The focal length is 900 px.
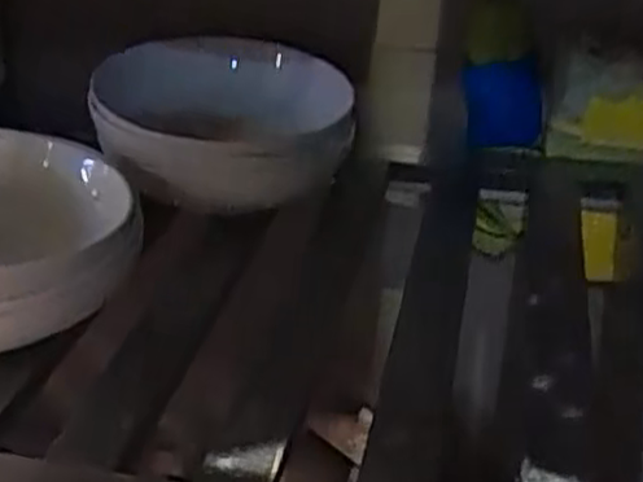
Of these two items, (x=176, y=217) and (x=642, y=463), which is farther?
(x=642, y=463)

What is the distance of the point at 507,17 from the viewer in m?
0.706

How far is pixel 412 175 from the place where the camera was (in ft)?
2.623

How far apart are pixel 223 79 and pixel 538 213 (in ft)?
0.977

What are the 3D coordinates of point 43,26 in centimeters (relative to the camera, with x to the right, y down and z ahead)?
(-28.1, -21.6, 91.7)

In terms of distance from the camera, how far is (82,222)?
1.861 feet

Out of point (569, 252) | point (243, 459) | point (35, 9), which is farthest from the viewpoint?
point (35, 9)

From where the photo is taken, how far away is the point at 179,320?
0.644 metres

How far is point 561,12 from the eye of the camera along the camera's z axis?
0.711m

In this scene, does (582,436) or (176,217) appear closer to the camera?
(176,217)

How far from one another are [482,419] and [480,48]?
363mm

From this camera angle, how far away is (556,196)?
782mm

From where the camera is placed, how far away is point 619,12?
742mm

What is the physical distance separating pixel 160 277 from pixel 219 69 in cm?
20.0

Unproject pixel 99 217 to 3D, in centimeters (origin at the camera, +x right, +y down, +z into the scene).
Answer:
(-13.9, -1.5, 56.3)

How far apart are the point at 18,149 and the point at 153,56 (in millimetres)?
199

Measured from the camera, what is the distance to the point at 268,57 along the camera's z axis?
737 millimetres

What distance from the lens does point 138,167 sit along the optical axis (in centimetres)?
65.5

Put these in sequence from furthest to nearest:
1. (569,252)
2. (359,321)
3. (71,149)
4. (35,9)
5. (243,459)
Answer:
(35,9), (569,252), (359,321), (71,149), (243,459)

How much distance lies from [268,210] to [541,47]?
0.286 metres

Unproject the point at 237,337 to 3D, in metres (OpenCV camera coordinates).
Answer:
(-0.070, 0.080, 0.743)

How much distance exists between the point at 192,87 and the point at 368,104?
6.50 inches

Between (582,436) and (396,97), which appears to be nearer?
(396,97)
